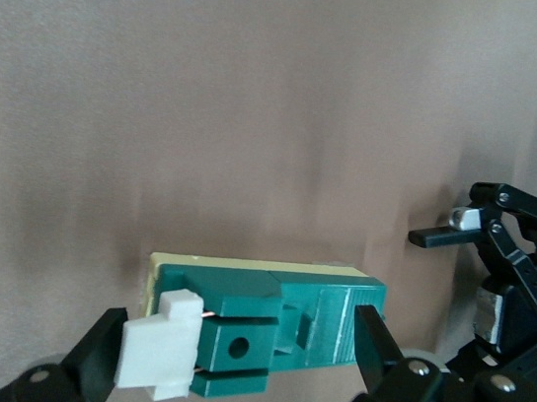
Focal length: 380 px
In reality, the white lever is 2.6 cm wide.
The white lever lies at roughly 12.9 cm from the camera.
